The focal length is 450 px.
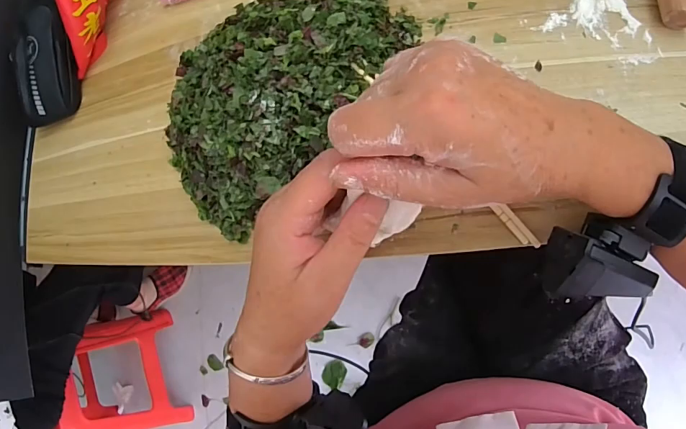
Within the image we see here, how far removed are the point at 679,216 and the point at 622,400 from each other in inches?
11.73

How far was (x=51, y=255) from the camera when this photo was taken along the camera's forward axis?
0.439m

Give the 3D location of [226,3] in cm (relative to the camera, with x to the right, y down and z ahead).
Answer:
(-11.5, -20.2, 38.4)

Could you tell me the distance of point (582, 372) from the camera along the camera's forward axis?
0.371 meters

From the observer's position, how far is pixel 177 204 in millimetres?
373

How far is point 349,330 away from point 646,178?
93.9 centimetres

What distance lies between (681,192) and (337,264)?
0.184 meters

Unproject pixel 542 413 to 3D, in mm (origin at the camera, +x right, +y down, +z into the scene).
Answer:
(168, 173, 325)

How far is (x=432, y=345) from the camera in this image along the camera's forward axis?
18.02 inches

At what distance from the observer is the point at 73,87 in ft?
1.399

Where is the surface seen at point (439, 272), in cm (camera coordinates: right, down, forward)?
(11.1, 6.7, 50.6)

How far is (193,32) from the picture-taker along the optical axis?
0.392 meters

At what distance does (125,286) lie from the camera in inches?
37.60

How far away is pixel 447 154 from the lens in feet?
0.586

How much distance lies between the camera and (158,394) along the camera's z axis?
3.618 ft
